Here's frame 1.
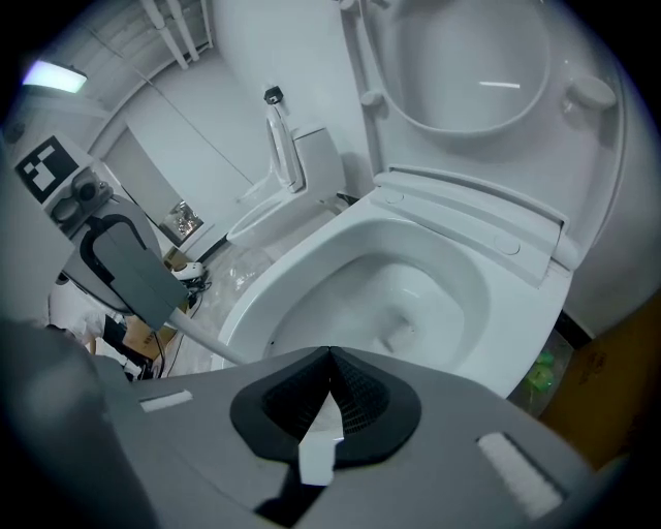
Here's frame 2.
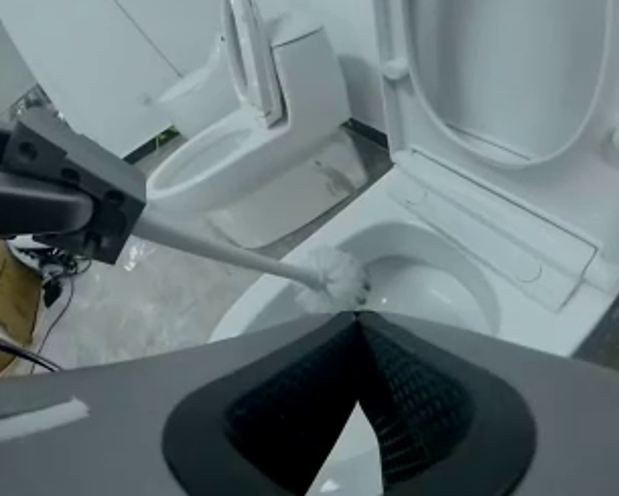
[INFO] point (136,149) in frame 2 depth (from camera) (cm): 238
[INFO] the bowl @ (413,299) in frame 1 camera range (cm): 32
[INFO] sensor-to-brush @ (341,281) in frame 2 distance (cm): 38
